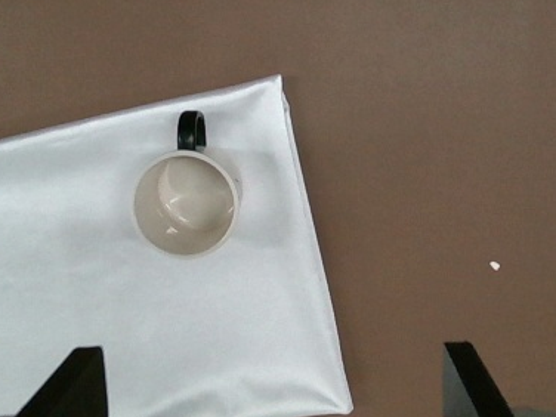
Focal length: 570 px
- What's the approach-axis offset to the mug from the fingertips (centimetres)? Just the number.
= 41.0
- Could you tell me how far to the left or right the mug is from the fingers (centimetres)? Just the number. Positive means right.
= -11.3
